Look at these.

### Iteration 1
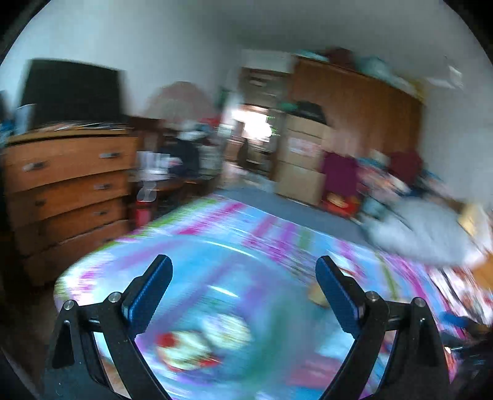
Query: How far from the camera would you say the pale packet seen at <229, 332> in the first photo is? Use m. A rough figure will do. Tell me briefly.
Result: About 0.3 metres.

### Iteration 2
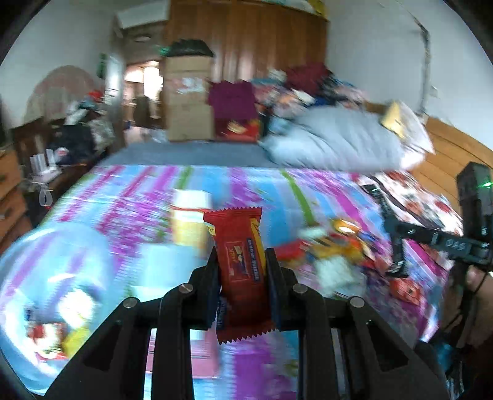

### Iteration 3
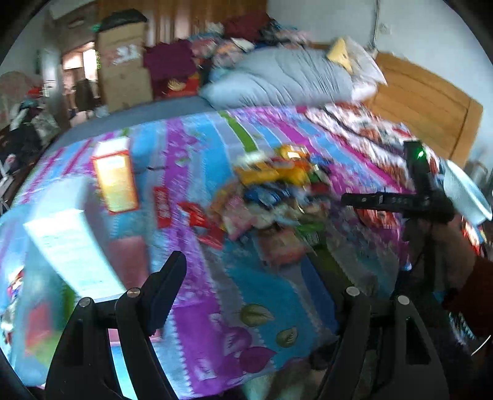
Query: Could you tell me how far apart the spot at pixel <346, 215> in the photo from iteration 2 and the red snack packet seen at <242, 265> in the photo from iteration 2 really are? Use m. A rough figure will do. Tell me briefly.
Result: Approximately 0.7 metres.
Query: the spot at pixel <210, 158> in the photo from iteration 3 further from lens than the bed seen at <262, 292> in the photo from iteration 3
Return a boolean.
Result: true
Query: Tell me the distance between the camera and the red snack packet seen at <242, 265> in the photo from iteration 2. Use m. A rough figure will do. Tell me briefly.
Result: About 0.1 metres.
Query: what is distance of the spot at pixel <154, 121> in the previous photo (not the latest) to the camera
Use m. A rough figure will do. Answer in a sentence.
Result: I'd estimate 3.4 metres.
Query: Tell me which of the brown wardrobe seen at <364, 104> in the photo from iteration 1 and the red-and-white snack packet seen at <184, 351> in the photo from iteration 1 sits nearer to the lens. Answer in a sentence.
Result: It looks like the red-and-white snack packet is nearer.
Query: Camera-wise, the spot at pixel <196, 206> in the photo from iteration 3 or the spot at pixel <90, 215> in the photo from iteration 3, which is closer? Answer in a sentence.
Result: The spot at pixel <90, 215> in the photo from iteration 3 is nearer.
